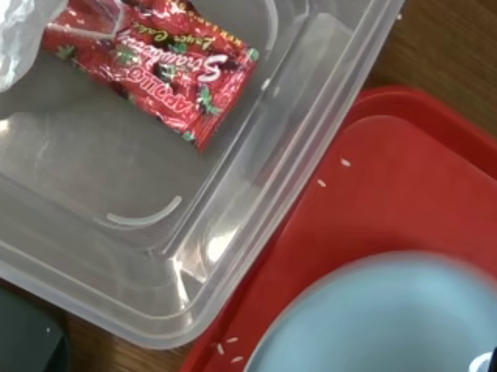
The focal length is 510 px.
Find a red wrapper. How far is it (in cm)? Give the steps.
Pixel: (130, 31)
Edges: (120, 94), (181, 0)
Size in the image = √((181 - 120)² + (94 - 0)²) = 112 px
Real size ≈ 5.2 cm
Distance from the camera = focal length · real size / size in the image = 510 · 5.2 / 112 = 23.7 cm
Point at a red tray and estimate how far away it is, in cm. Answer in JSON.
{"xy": [421, 186], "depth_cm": 28.9}
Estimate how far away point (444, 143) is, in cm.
28.9
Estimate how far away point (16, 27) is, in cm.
21.5
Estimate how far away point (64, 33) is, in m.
0.233
